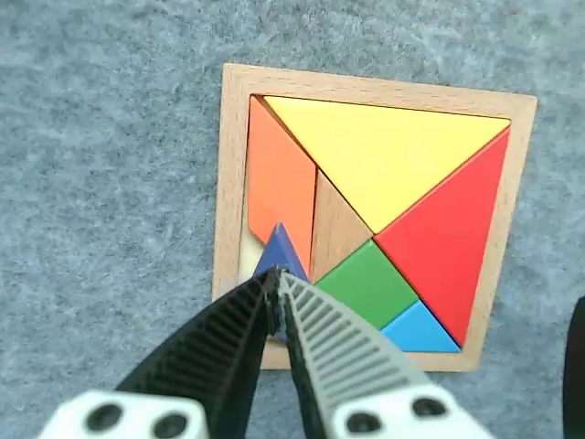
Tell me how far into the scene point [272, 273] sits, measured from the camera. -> 13.1 centimetres
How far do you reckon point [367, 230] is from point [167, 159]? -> 8.4 centimetres
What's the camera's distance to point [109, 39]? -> 14.8 centimetres
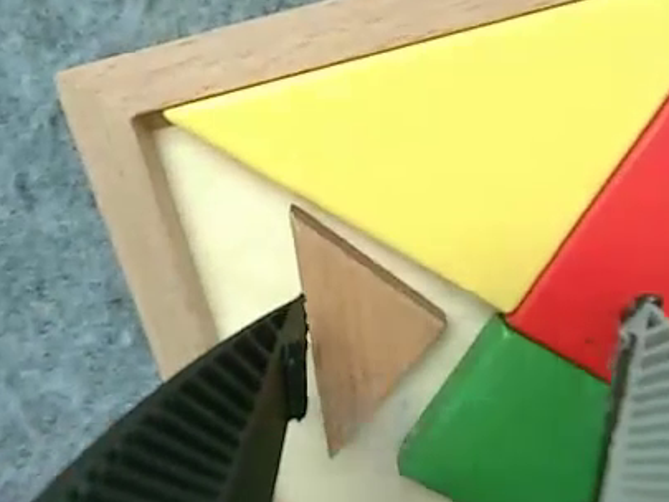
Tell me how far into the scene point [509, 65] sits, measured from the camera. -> 11.6 centimetres
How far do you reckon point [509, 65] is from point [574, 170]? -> 2.1 centimetres
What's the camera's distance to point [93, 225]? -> 13.6 centimetres
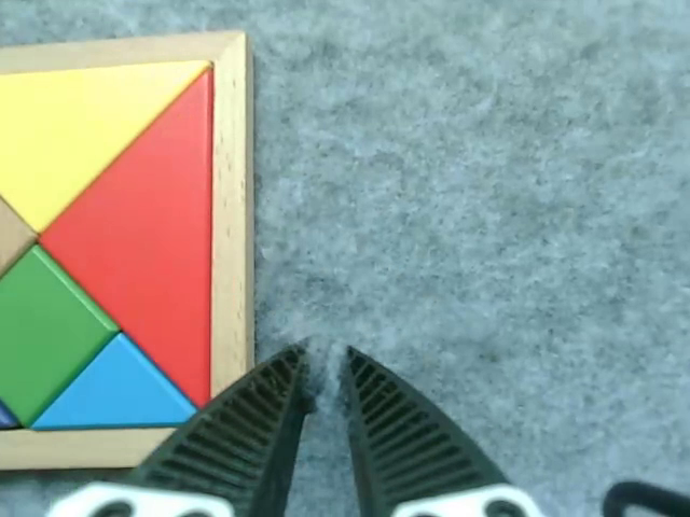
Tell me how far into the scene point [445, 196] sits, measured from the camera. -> 14.2 centimetres
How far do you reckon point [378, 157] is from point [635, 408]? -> 9.9 centimetres
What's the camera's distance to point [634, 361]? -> 13.3 centimetres
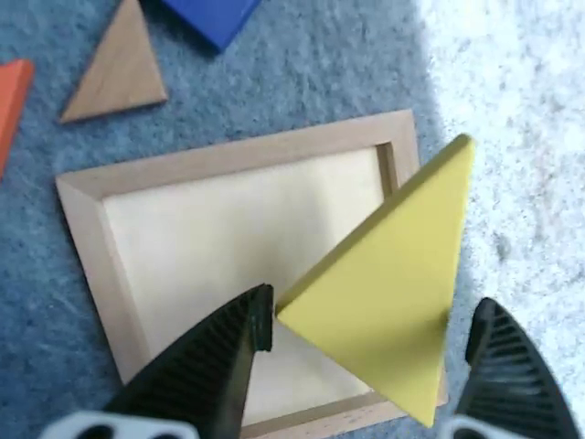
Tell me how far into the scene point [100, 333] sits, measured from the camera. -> 15.1 centimetres
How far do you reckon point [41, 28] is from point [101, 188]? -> 5.4 centimetres
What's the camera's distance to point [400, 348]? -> 12.1 centimetres
